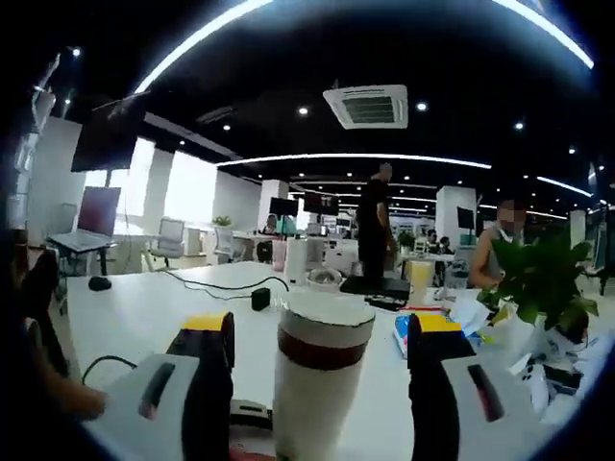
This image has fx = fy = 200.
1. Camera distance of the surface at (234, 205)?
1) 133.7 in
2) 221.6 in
2)
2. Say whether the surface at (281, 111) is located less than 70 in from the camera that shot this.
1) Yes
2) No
2)
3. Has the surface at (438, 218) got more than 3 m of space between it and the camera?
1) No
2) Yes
2)
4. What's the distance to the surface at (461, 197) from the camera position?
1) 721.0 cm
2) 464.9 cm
2)
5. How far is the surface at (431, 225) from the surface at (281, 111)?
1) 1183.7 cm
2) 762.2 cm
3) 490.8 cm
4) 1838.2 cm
3)
